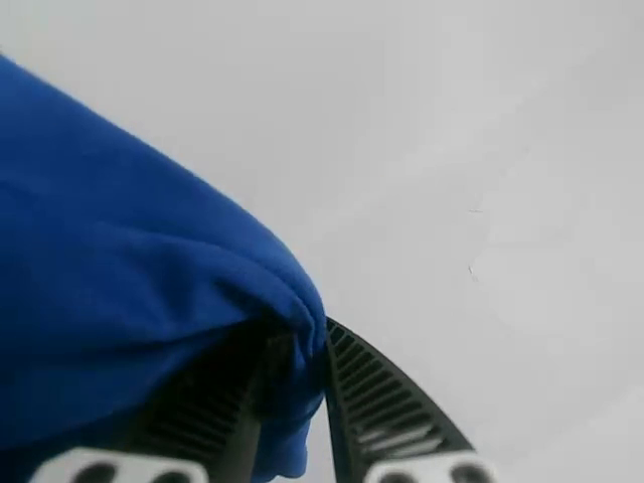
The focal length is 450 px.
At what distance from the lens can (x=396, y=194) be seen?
428mm

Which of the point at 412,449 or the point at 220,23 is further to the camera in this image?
the point at 220,23

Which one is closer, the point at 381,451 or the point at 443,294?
the point at 381,451

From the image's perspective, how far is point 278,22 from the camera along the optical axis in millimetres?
416

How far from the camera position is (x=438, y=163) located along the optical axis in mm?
427

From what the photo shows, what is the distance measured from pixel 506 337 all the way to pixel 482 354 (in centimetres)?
2.8

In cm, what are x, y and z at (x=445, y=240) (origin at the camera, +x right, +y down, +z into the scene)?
(10.8, -0.1, 42.8)

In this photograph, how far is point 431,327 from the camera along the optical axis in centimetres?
43.0

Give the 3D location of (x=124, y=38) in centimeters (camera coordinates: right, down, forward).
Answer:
(-19.7, -19.4, 43.5)

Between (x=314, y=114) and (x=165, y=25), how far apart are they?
0.165 meters

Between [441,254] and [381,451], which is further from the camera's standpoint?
[441,254]

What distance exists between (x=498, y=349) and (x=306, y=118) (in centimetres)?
28.3

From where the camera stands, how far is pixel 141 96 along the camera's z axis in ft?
1.422

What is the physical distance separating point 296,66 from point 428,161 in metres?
0.150

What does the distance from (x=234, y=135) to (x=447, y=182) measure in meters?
0.205

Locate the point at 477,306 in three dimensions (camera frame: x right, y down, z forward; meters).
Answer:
(0.138, 0.061, 0.430)

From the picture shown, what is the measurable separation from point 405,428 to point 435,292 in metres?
0.352

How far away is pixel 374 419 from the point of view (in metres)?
0.091

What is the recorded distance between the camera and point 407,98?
422 millimetres

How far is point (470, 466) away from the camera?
0.075m

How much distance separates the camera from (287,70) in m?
0.421
